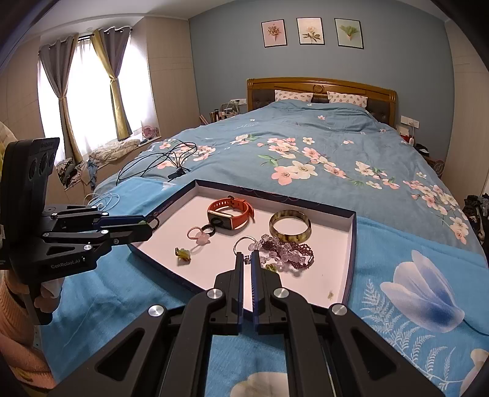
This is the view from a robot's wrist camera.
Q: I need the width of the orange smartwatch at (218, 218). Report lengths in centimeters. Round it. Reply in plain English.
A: Somewhere near 7 cm.
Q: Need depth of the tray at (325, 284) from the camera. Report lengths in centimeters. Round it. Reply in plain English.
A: The tray at (325, 284) sits about 19 cm away.
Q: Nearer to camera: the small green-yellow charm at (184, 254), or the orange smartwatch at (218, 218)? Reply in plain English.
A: The small green-yellow charm is nearer.
